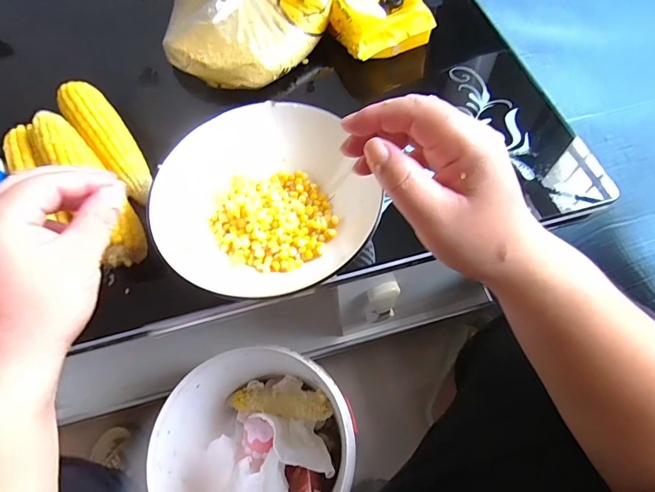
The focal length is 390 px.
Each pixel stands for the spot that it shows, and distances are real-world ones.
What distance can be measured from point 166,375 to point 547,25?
924 millimetres

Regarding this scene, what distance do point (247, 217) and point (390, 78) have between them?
0.304 m

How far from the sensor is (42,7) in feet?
5.520

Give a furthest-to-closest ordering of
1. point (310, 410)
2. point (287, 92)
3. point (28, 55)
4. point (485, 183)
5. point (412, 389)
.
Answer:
point (28, 55)
point (412, 389)
point (310, 410)
point (287, 92)
point (485, 183)

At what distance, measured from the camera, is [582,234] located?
0.469 m

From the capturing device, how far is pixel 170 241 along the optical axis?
0.318 metres

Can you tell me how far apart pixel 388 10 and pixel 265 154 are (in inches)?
11.04

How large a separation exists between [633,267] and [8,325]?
1.825 ft

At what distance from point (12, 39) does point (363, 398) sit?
2.111 m

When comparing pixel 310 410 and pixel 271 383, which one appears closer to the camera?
pixel 310 410

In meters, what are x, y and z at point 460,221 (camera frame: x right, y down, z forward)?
(0.065, -0.012, 0.191)

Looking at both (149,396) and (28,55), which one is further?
(28,55)

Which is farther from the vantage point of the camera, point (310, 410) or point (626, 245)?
point (310, 410)

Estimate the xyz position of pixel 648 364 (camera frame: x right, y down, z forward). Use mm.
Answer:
(182, 67, 220)

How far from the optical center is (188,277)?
0.294 metres

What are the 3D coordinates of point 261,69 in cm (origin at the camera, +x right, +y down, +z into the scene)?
(-7.8, -20.8, 45.8)

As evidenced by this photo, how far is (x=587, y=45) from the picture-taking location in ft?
1.864

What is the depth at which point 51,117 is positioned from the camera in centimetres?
39.6

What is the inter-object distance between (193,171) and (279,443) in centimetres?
45.2

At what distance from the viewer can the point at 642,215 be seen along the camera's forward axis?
0.441 metres

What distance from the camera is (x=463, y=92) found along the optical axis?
47.3cm

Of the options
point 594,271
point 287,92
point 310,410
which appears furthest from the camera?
point 310,410

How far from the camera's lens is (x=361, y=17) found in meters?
0.460
